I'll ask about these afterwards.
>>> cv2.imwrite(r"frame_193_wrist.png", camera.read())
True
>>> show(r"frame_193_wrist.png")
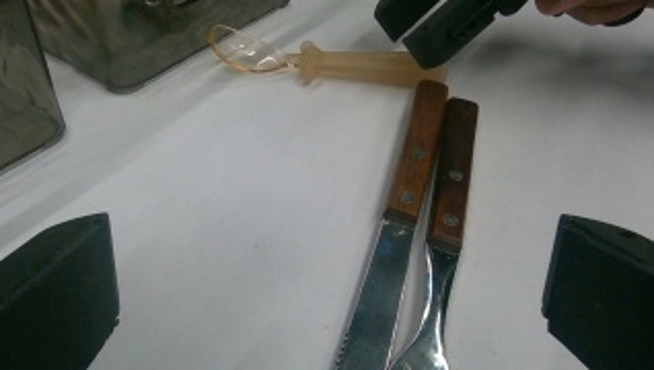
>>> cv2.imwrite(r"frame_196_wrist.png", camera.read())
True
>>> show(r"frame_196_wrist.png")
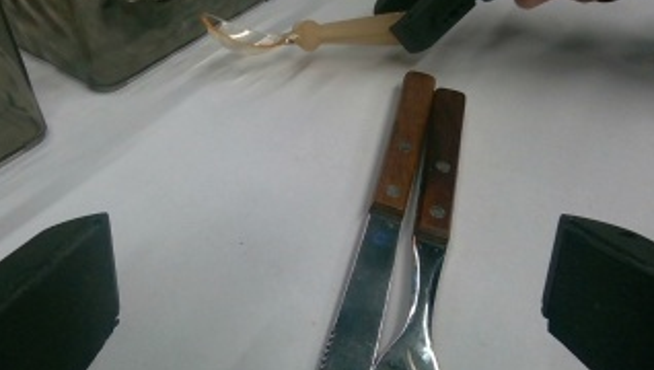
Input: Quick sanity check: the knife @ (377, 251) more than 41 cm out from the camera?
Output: nope
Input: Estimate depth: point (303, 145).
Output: 20.5 cm
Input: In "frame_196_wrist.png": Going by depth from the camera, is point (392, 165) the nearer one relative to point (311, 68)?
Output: yep
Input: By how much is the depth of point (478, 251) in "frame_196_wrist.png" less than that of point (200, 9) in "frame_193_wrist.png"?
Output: 4.7 cm
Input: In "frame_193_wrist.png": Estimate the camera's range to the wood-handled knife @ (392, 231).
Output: 17.3 cm
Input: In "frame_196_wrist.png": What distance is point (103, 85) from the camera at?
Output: 20.4 cm
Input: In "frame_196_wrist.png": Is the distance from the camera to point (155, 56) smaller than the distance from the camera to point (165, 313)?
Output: nope
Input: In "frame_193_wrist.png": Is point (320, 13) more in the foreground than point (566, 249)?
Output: nope
